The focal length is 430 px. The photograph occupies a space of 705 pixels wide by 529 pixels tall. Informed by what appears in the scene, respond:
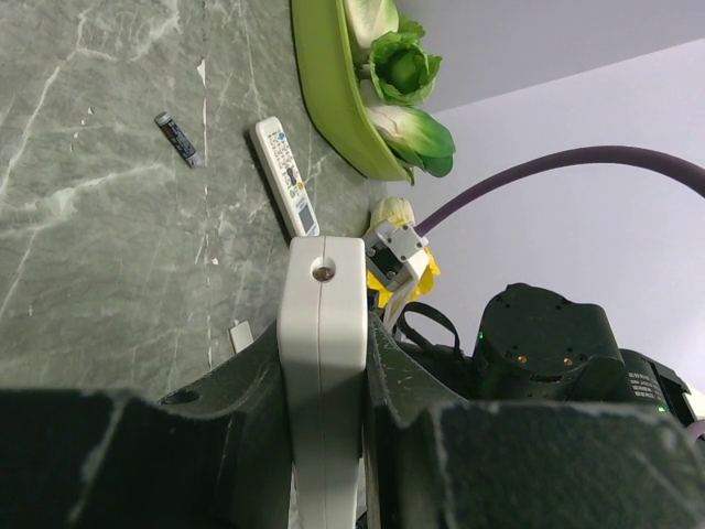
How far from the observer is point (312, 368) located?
0.328ft

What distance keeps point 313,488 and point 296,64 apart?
55.0 centimetres

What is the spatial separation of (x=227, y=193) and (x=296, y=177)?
9.7 cm

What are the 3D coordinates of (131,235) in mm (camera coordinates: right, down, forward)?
(-132, -19, 257)

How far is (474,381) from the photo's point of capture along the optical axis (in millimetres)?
258

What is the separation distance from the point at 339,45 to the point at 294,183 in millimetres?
201

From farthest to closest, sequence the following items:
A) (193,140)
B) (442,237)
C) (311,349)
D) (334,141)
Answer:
1. (442,237)
2. (334,141)
3. (193,140)
4. (311,349)

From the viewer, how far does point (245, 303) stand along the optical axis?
1.171ft

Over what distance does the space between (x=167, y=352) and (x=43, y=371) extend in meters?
0.078

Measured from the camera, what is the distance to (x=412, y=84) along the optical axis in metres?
0.511

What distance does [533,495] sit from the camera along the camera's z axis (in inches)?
1.33

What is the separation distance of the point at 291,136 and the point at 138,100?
0.240m

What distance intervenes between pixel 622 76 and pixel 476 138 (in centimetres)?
30.0

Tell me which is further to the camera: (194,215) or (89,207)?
(194,215)

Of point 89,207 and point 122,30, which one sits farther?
point 122,30

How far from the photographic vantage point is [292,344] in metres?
0.096

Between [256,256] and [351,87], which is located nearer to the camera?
[256,256]

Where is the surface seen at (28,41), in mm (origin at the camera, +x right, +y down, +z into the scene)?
(-164, -114, 216)

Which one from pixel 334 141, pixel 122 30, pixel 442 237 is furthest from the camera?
pixel 442 237

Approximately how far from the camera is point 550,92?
89.6cm

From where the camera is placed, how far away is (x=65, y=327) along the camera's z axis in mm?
209

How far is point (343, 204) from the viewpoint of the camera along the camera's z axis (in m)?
0.638

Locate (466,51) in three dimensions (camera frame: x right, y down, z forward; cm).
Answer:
(21.9, -41.0, 81.1)
